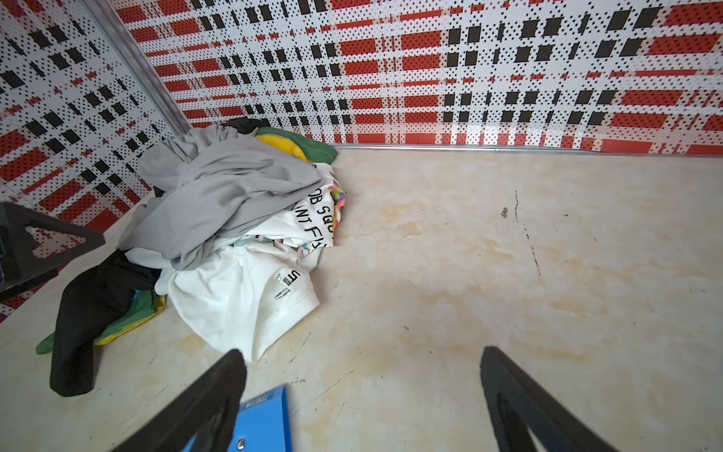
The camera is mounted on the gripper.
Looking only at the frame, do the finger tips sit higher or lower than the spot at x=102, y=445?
higher
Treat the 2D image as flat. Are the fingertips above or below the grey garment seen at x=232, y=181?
below
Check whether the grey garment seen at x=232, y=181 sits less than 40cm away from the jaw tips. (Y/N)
Y
